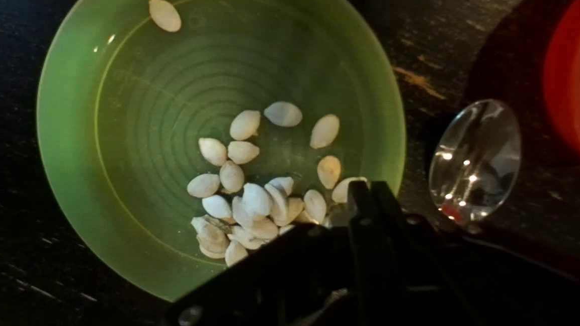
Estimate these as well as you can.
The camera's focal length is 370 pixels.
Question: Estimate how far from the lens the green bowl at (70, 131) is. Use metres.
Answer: 0.201 m.

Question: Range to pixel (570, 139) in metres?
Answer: 0.159 m or so.

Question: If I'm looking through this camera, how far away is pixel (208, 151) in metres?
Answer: Around 0.199 m.

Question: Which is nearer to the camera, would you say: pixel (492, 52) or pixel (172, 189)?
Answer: The closer one is pixel (492, 52).

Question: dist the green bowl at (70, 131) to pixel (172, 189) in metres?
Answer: Somewhere around 0.060 m.

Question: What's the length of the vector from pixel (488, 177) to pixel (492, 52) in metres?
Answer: Roughly 0.062 m.

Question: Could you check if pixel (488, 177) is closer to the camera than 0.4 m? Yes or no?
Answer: Yes.

